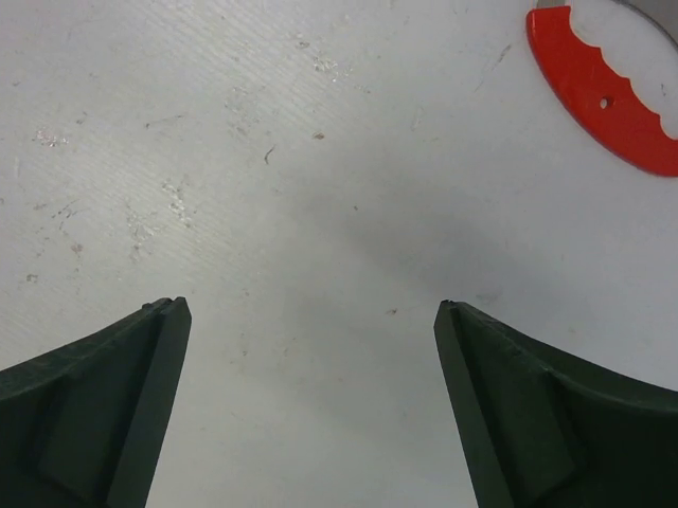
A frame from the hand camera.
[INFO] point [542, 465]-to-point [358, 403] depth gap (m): 0.198
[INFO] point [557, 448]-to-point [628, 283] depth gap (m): 0.187
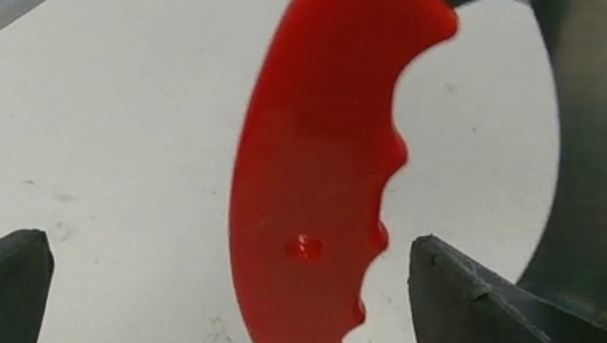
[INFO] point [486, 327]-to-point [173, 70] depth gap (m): 0.515
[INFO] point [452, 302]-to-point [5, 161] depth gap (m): 0.403
